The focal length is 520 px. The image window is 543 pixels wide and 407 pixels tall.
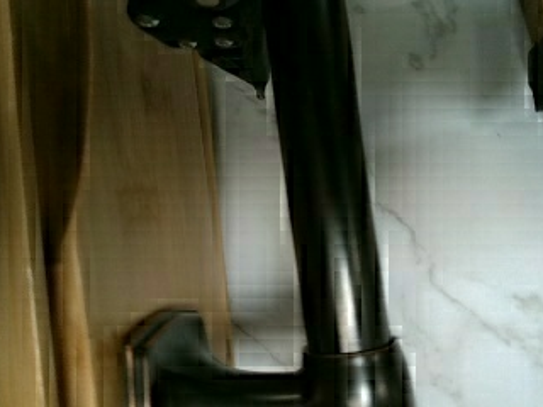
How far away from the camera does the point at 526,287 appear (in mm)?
200

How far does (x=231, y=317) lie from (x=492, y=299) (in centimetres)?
10.4

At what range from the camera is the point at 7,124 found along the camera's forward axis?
0.09 m

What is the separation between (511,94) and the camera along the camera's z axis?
20.2 centimetres

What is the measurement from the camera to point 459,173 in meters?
0.21

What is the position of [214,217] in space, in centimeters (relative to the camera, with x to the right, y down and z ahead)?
(-2.2, 0.6, 20.3)

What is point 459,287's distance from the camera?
0.20 m

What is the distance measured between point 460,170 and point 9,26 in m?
0.17

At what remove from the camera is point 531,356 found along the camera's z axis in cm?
20.0

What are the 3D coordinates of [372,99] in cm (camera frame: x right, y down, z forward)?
(4.1, -4.3, 21.3)

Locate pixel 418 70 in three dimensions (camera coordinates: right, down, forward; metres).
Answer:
(0.059, -0.054, 0.209)

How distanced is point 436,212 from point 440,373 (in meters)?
0.06

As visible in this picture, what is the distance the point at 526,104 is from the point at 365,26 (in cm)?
7.1

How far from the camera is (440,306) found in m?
0.21

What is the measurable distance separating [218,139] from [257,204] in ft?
0.10

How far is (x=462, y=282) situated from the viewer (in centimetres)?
20.5

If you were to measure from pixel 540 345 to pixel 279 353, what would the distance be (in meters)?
0.10

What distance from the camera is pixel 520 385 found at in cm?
20.1
